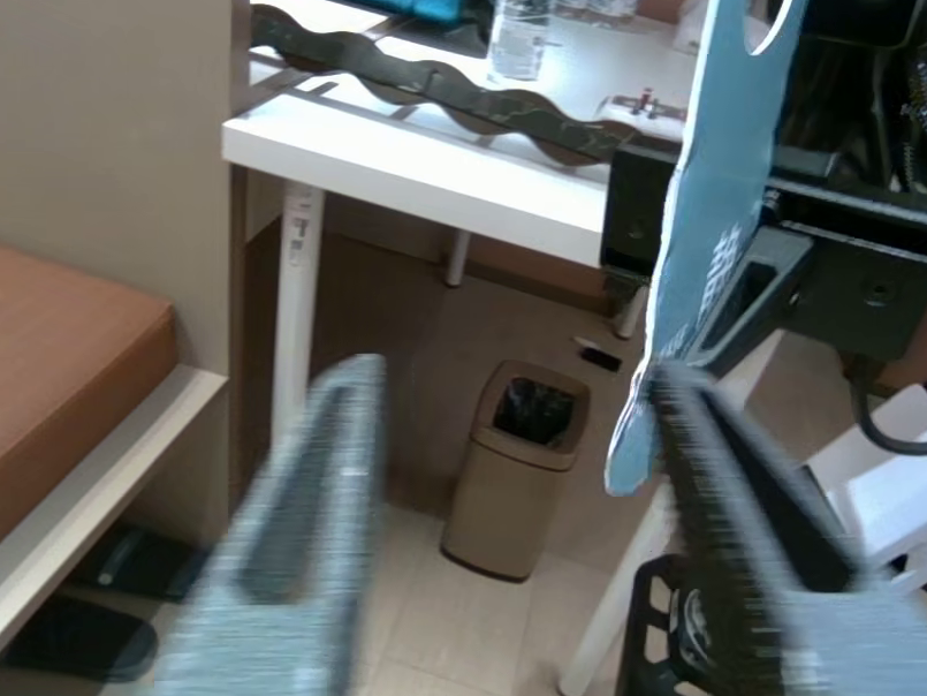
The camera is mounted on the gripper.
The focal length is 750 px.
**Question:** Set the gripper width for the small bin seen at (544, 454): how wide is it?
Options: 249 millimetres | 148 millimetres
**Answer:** 148 millimetres

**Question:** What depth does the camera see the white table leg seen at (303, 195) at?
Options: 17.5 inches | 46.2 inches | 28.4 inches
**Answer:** 28.4 inches

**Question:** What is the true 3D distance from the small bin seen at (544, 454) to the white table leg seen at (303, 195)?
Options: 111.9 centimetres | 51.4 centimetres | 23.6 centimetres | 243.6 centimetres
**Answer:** 51.4 centimetres

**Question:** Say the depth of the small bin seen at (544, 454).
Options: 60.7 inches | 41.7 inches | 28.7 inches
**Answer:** 41.7 inches

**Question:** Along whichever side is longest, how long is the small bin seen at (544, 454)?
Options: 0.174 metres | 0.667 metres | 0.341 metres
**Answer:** 0.341 metres

